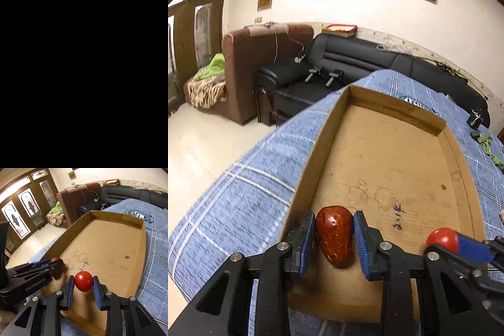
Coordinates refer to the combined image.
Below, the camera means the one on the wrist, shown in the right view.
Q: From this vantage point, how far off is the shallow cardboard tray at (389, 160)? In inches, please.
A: 7.8 in
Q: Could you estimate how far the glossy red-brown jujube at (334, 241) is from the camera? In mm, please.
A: 103 mm
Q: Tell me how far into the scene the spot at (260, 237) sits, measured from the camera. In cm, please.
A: 10.9 cm
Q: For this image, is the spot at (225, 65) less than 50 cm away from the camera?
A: no
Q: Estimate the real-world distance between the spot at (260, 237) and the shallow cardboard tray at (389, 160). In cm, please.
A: 17.0 cm
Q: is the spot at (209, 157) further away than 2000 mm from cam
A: no
